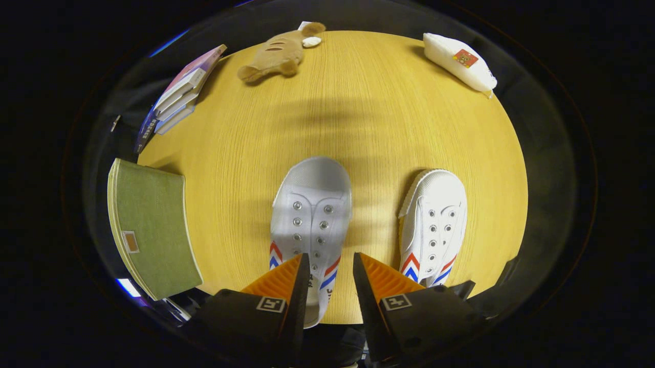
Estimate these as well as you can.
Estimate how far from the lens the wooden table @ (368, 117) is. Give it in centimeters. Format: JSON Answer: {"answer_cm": 21.8}
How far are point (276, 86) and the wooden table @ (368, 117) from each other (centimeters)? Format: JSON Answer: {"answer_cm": 18.5}
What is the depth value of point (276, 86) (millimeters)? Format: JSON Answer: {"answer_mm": 240}
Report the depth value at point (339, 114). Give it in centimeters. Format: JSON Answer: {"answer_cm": 22.3}
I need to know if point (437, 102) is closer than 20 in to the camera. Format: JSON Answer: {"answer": true}
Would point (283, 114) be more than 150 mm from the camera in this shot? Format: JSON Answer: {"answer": true}
